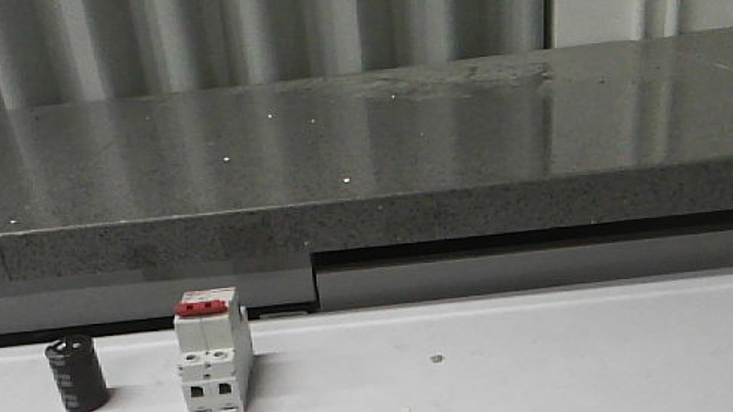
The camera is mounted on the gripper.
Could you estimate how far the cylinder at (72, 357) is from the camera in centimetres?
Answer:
About 48.5 centimetres.
